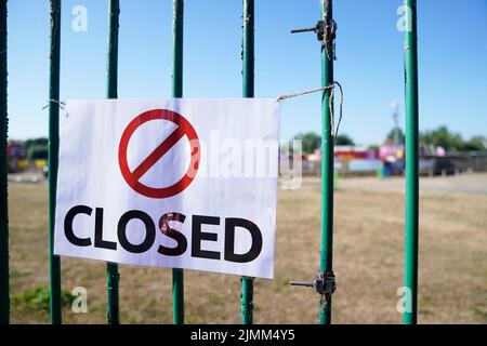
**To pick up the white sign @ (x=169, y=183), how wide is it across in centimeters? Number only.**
42.3

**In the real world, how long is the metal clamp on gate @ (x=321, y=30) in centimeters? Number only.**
8.0

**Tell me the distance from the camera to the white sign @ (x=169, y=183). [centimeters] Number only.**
90.4

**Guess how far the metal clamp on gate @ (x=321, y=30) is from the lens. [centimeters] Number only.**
83.6

